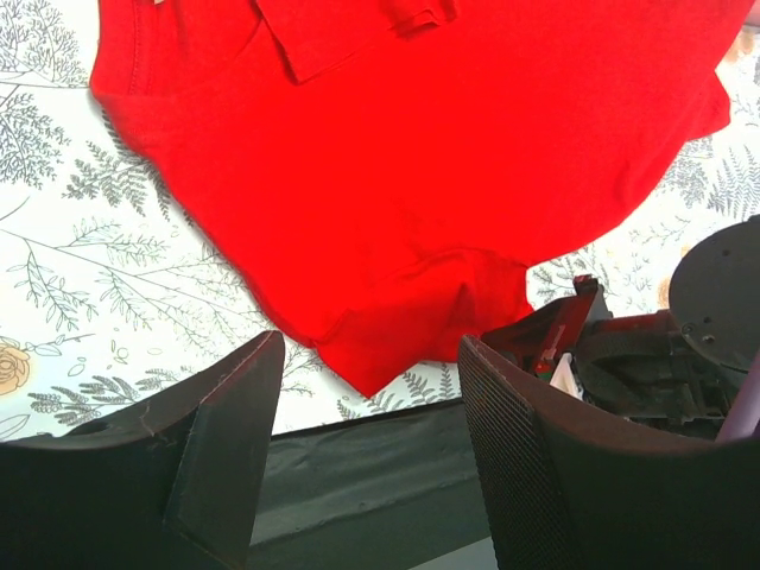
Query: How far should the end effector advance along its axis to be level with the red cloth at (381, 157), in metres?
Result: 0.194m.
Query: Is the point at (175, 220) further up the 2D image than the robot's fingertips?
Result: Yes.
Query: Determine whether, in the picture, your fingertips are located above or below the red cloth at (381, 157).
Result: Below.
